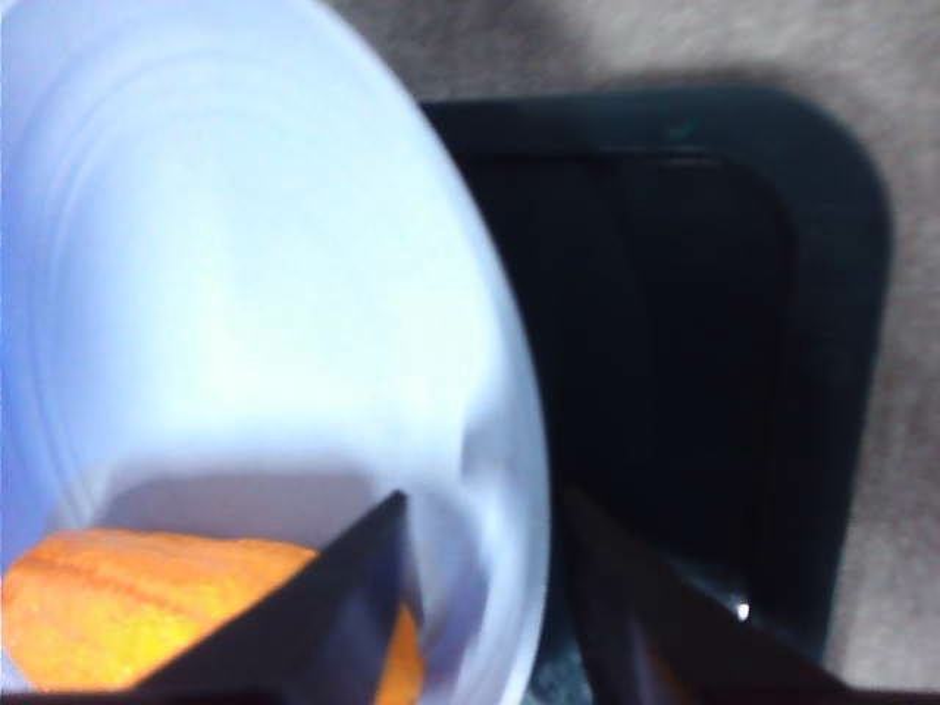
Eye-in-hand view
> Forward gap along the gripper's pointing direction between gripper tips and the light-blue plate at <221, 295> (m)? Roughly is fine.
Looking down the gripper's axis, the fingertips are behind the light-blue plate at <221, 295> by 0.04 metres.
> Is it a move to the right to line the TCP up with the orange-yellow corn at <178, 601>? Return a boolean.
False
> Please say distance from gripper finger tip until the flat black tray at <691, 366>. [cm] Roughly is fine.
From the fingertips, the distance to the flat black tray at <691, 366> comes to 5 centimetres.
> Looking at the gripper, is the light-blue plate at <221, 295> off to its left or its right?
With the gripper as reference, the light-blue plate at <221, 295> sits to the left.
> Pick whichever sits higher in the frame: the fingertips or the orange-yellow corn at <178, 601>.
The fingertips are higher in the frame.
